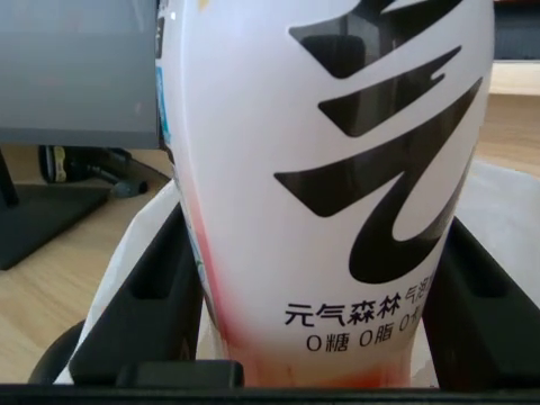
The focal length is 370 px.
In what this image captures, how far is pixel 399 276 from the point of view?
0.074m

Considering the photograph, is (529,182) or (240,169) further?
(529,182)

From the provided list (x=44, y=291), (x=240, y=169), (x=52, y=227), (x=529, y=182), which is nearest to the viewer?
(x=240, y=169)

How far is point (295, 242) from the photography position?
6.6cm

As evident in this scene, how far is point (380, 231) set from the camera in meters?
0.067

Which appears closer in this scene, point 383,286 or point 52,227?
point 383,286

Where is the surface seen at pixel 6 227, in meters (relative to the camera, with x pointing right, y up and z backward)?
(-0.275, -0.027, -0.390)

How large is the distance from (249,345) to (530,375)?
0.053 metres

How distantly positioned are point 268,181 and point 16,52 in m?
0.392

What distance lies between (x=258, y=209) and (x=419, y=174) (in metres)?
0.029

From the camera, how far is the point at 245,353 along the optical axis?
8.5 cm

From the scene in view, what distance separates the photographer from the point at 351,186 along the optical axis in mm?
62

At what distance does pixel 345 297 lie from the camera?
7.2 cm

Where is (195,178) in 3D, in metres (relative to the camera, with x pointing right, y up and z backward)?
(-0.013, 0.004, -0.066)

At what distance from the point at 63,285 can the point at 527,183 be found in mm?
337

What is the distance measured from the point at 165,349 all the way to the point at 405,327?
0.175 ft

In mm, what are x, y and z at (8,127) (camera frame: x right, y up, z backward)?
(-250, 72, -358)

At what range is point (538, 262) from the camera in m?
0.159

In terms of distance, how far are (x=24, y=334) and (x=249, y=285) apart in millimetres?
266

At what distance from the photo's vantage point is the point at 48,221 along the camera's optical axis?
0.404 metres

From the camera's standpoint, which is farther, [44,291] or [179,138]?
[44,291]

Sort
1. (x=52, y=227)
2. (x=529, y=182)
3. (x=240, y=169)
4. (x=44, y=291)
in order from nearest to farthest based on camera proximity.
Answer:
(x=240, y=169) → (x=529, y=182) → (x=44, y=291) → (x=52, y=227)

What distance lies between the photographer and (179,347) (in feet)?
0.245
